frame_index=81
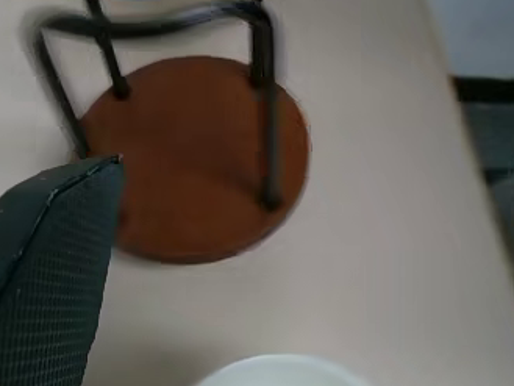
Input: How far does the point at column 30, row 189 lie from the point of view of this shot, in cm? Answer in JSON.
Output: {"value_cm": 7.9}
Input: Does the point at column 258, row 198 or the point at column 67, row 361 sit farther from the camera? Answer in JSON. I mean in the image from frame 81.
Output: {"value": "point at column 258, row 198"}
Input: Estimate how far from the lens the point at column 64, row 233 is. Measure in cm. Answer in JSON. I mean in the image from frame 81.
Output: {"value_cm": 7.9}
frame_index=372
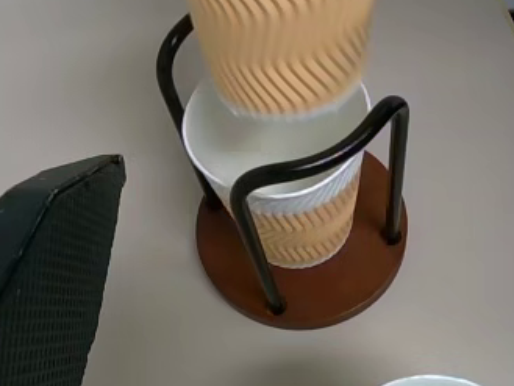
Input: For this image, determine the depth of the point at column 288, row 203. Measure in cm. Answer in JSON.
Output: {"value_cm": 22.6}
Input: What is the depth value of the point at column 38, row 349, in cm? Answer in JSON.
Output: {"value_cm": 7.1}
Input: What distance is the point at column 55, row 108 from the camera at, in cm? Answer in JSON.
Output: {"value_cm": 37.9}
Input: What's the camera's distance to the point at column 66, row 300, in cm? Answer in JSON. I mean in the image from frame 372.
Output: {"value_cm": 7.9}
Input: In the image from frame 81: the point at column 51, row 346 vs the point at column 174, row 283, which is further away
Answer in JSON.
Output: {"value": "point at column 174, row 283"}
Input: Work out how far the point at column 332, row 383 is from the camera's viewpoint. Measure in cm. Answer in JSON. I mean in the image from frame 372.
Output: {"value_cm": 27.7}
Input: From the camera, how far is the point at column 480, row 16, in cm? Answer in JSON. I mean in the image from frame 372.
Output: {"value_cm": 37.1}
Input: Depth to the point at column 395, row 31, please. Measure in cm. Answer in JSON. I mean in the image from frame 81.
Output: {"value_cm": 38.0}
